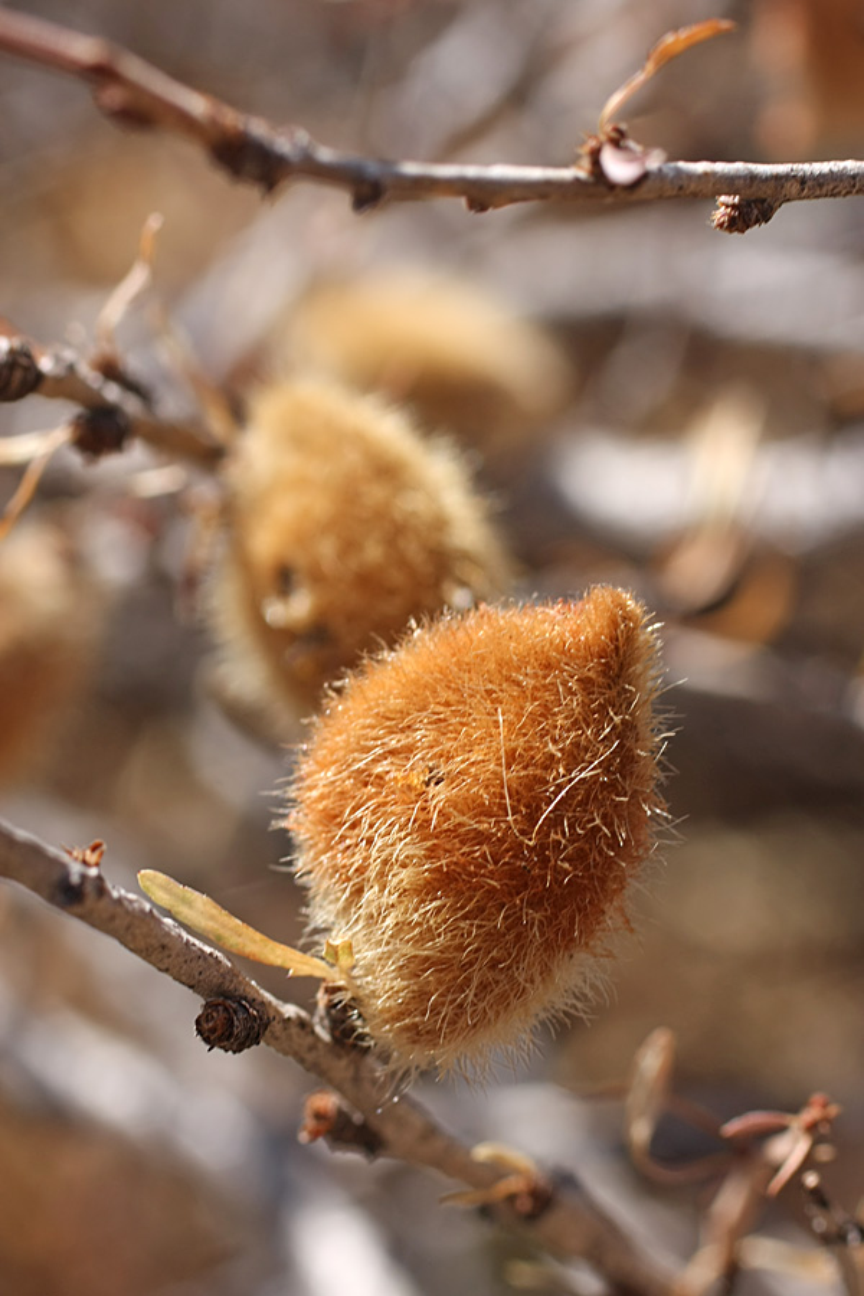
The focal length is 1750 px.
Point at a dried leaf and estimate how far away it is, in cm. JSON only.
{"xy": [229, 928], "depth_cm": 5.2}
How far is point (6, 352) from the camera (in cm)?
6.2
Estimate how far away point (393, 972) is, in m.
0.051
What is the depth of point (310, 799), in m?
0.054
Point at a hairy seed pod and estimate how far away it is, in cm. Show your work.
Position in the image: (481, 820)
Endpoints: (399, 1062), (559, 604)
Size in the image = √((559 - 399)² + (1062 - 604)²) = 485 px
Physical size ≈ 1.4 cm
Depth = focal length · physical size / size in the image = 1750 · 1.4 / 485 = 5.1 cm
